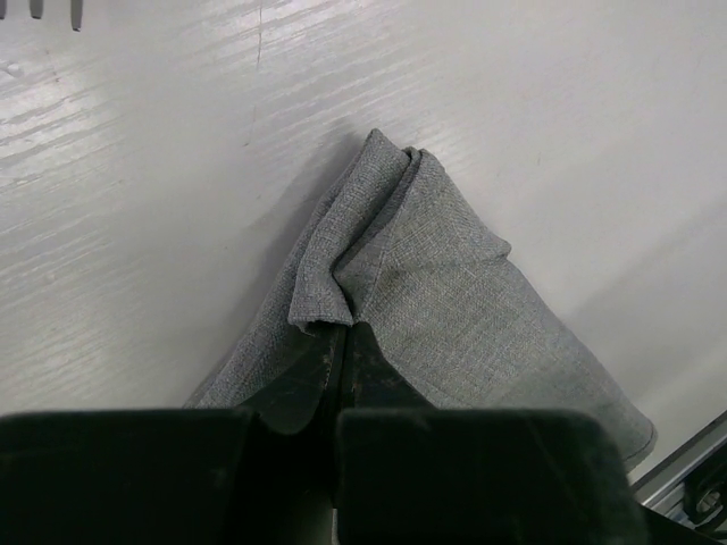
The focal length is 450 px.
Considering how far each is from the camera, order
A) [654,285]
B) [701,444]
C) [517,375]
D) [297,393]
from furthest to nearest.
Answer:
[701,444] > [654,285] > [517,375] > [297,393]

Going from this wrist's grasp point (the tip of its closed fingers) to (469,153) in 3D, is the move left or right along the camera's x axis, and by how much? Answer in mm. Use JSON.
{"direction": "right", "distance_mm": 44}

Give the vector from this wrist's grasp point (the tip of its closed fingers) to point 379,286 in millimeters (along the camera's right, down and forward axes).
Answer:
(11, -13, 12)

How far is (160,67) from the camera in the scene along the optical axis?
0.117m

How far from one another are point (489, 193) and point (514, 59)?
0.160 feet

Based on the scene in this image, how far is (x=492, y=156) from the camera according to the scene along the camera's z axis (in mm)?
171

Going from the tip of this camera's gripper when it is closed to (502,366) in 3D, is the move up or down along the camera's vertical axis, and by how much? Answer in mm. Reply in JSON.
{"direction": "down", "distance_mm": 24}

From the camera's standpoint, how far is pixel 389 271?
16.1cm

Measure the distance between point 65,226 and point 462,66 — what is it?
0.134 metres

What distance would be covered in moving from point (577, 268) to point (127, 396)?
7.90 inches

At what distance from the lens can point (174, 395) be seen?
154 mm

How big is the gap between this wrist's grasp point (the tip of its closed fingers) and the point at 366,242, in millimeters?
29

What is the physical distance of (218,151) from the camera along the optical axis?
0.428 ft

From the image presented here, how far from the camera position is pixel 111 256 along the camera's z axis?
0.423ft

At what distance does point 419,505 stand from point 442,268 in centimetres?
14.6

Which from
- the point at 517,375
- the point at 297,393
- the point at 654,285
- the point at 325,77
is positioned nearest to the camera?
the point at 297,393

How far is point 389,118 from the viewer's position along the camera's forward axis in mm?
148

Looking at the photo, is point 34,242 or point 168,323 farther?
point 168,323

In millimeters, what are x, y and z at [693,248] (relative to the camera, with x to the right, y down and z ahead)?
(187, -18, 251)

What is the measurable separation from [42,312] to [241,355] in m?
0.059

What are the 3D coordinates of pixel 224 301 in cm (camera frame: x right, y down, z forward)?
(-4.8, 0.8, 14.9)

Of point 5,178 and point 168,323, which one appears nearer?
point 5,178

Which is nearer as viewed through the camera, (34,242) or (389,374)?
(389,374)

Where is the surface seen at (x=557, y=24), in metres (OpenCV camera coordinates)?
(0.070, -0.093, 0.161)

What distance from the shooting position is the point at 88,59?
110 mm

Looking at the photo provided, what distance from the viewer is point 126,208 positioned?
126mm

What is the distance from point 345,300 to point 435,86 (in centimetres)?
7.9
